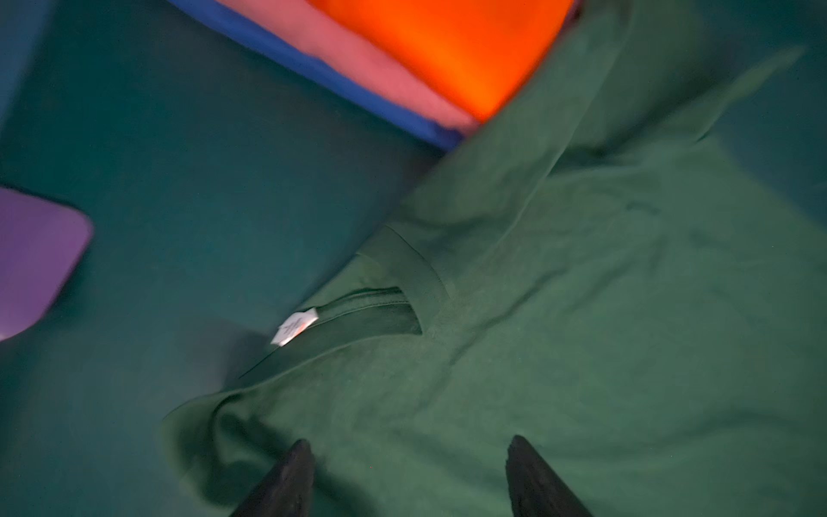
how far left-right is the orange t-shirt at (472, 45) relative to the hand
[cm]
Right: 3.6 cm

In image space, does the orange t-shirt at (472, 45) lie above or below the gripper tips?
Above

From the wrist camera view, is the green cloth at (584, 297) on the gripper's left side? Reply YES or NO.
NO

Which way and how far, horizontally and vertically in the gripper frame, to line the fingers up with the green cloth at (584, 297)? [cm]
Right: 13.8 cm, down: 2.7 cm

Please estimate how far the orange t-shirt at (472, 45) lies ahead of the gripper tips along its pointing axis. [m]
0.125 m

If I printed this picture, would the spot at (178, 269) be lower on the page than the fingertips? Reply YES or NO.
NO

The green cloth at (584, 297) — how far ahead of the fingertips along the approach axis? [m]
0.130 m

